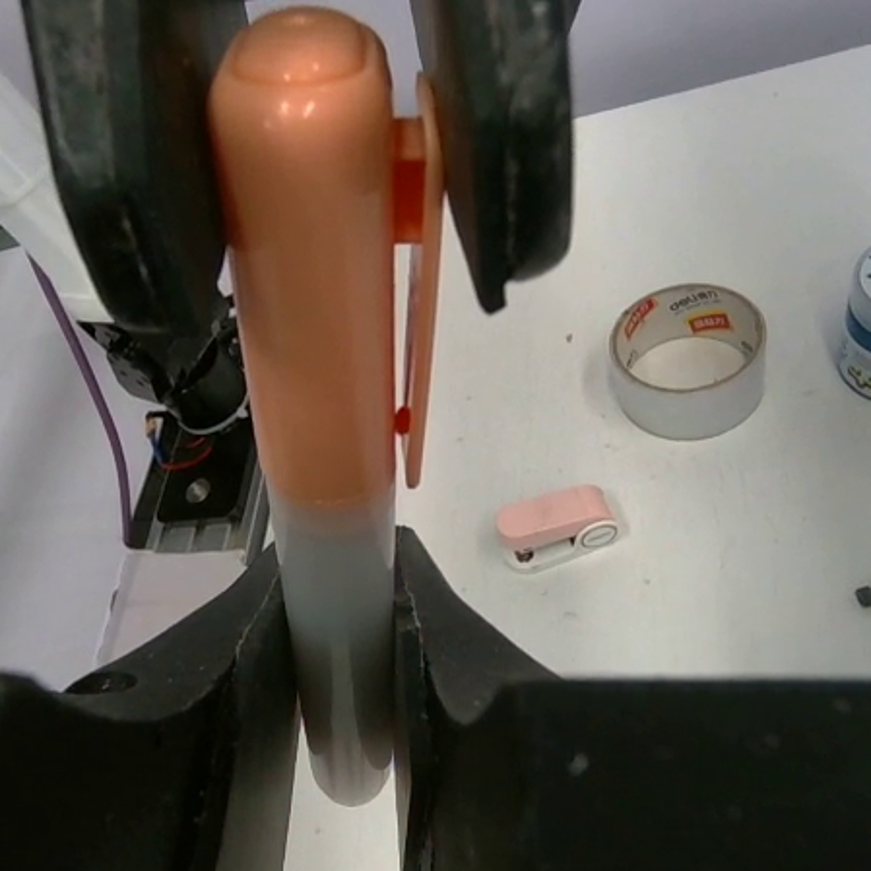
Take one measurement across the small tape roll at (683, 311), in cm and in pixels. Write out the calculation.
Actual size ~ 9.5 cm
Opposite edges: (687, 286), (687, 439)
Size in pixels = 439 - 286 = 153 px
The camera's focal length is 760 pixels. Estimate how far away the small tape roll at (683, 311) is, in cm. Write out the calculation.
Depth = focal length * actual size / size in pixels = 760 * 9.5 / 153 = 47.2 cm
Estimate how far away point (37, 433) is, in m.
0.69
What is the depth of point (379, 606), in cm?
9.7
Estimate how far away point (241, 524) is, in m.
0.53
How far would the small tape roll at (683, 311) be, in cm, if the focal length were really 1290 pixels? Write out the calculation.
Depth = focal length * actual size / size in pixels = 1290 * 9.5 / 153 = 80.1 cm
